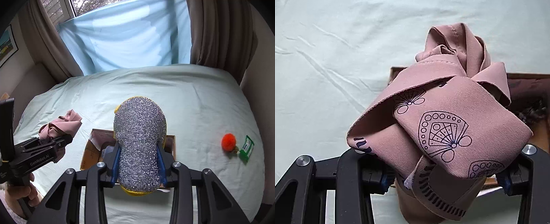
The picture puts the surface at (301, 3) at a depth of 456 mm.
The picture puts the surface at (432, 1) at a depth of 445 mm.
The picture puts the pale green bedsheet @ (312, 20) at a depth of 438 mm.
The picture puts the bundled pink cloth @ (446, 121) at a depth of 78 mm.
